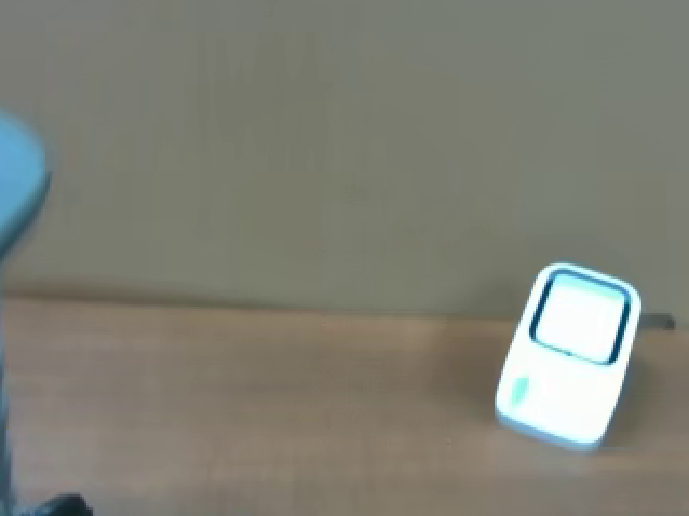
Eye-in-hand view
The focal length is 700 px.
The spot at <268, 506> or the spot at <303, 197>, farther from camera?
spot at <303, 197>
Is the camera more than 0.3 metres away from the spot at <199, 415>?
yes
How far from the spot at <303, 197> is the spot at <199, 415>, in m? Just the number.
0.189
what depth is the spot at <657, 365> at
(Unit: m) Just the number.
0.609
